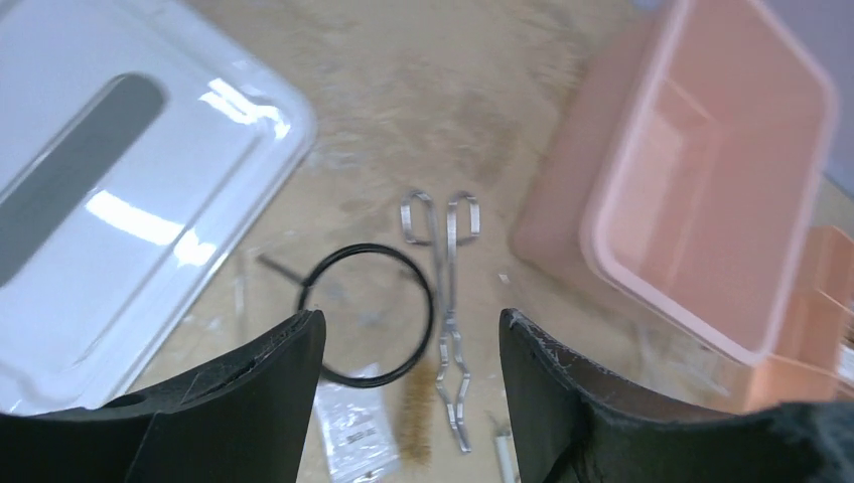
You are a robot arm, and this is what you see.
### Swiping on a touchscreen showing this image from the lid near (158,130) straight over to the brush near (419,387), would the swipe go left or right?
Right

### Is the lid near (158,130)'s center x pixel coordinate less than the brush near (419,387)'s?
Yes

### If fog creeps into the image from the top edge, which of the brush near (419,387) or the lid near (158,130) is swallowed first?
The lid

